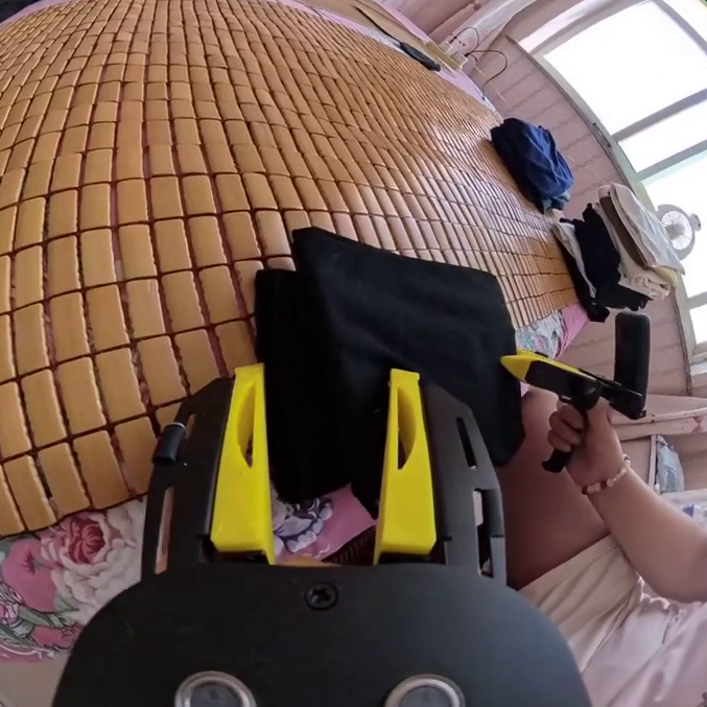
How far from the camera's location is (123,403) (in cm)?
14.2

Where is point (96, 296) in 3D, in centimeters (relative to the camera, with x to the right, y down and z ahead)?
(-16.7, -4.0, 14.4)

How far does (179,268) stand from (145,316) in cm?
4.3

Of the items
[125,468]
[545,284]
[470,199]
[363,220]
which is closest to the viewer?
[125,468]

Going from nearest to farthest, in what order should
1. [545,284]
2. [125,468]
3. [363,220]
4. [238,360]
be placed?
[125,468], [238,360], [363,220], [545,284]

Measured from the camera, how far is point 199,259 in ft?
0.628

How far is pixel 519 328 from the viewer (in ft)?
1.480

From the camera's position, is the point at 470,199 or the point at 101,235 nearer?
the point at 101,235

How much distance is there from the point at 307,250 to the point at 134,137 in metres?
0.207

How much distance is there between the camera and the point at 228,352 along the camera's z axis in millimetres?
189

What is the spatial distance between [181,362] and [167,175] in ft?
0.529

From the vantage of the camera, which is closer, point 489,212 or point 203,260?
point 203,260

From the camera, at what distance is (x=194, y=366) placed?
174 millimetres

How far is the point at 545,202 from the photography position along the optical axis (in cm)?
76.8

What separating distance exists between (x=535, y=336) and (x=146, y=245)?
1.897 feet

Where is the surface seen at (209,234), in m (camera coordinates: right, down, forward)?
(-0.110, -0.093, 0.200)

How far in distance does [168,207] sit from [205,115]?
14.3 centimetres

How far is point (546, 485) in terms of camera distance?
38.7cm

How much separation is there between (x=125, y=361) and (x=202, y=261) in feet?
0.297

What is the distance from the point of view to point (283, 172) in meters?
0.255

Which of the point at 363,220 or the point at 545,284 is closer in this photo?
the point at 363,220

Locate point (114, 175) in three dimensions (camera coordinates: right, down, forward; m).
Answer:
(-0.187, -0.146, 0.160)

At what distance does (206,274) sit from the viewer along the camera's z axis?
0.632 ft
